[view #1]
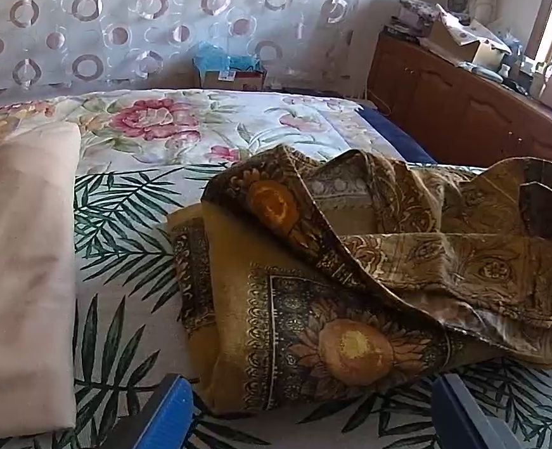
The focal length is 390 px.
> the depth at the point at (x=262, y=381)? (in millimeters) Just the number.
143
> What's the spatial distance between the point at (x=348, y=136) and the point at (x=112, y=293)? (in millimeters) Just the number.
1012
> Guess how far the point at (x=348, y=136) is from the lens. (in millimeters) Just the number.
1121
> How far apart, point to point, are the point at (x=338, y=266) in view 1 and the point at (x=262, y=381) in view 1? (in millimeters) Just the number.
60
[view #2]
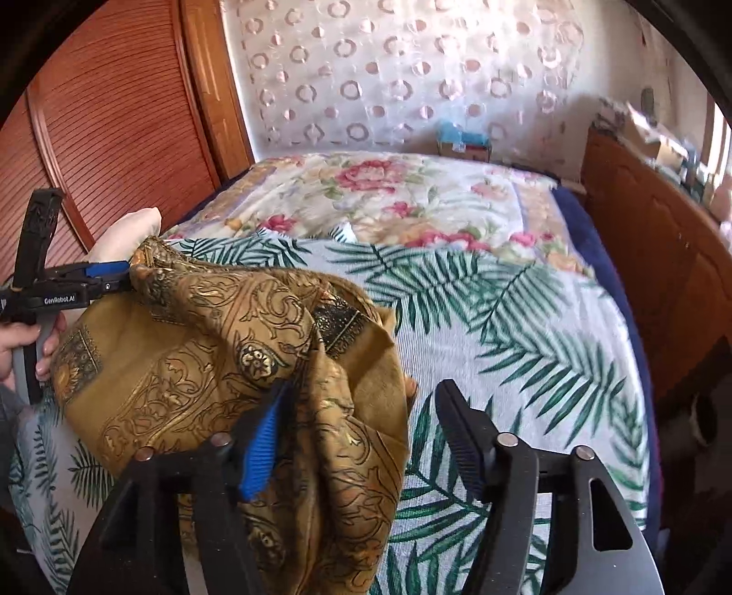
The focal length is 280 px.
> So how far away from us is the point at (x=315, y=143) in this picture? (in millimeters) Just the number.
1644
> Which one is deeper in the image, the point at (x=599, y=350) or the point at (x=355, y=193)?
point at (x=355, y=193)
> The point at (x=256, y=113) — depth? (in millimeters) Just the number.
1541
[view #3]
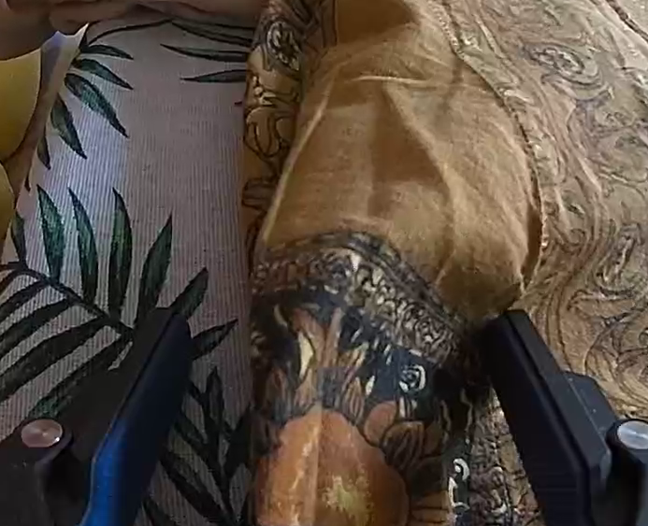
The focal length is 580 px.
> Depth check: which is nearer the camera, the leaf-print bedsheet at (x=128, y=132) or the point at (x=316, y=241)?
point at (x=316, y=241)
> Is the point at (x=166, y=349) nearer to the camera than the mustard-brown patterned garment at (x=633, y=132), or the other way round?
point at (x=166, y=349)
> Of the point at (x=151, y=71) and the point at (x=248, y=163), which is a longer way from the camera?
point at (x=151, y=71)
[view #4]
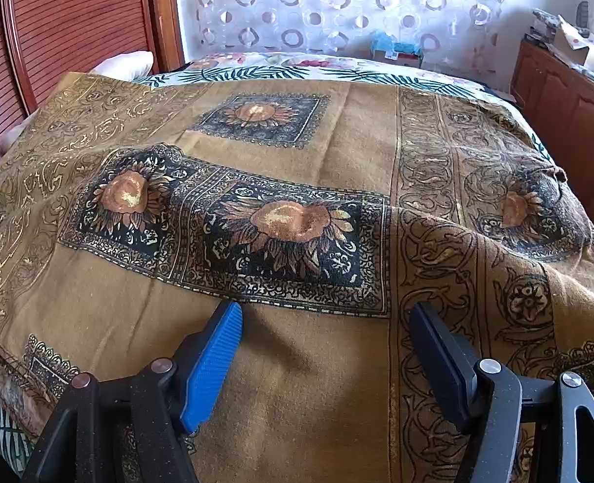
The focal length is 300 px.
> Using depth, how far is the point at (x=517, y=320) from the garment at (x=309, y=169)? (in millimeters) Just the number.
150
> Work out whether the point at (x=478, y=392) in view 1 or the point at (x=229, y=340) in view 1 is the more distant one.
point at (x=478, y=392) in view 1
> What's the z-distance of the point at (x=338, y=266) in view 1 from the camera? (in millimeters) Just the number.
170
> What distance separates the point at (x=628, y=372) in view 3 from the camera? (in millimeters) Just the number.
121
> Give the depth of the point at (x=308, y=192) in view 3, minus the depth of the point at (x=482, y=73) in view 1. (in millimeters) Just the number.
-1274
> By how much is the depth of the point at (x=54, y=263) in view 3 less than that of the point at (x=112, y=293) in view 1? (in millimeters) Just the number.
74
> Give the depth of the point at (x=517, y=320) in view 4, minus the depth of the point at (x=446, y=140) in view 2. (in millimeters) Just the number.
-1329
